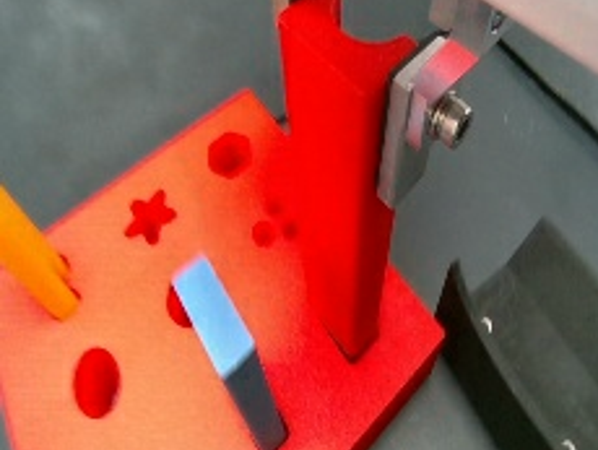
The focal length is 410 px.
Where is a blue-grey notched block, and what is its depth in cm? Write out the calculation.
Location: (230, 349)
Endpoints: (214, 367), (255, 346)
Apparent span = √((255 - 214)² + (367 - 346)²) = 46 px
Physical span ≈ 1.6 cm
Distance from the camera = focal length × physical span / apparent span = 410 × 1.6 / 46 = 14.3 cm
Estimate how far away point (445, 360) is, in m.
0.295
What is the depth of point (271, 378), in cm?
24.6
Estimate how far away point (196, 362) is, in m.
0.252
